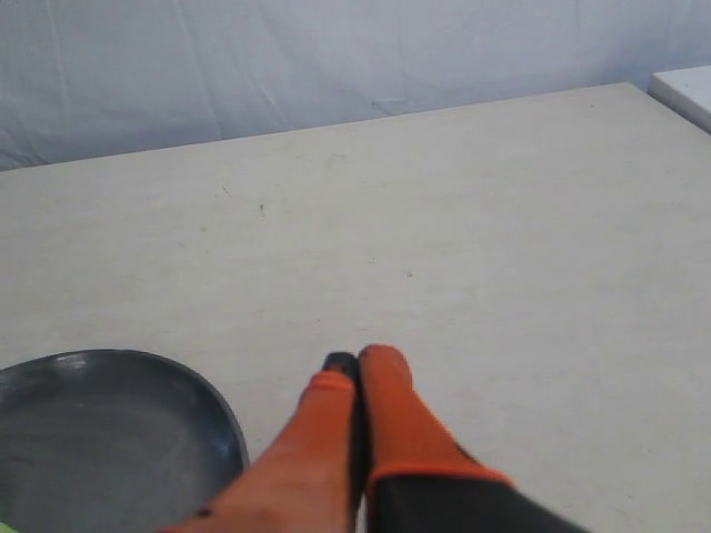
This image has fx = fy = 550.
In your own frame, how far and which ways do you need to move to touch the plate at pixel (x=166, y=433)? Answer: left: 112 millimetres, down: 150 millimetres and forward: 172 millimetres
